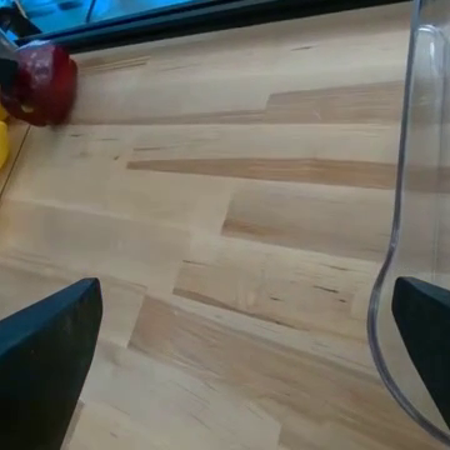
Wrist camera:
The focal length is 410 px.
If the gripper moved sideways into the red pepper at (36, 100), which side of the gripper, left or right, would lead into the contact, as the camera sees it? left
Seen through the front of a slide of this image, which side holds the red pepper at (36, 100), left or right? left
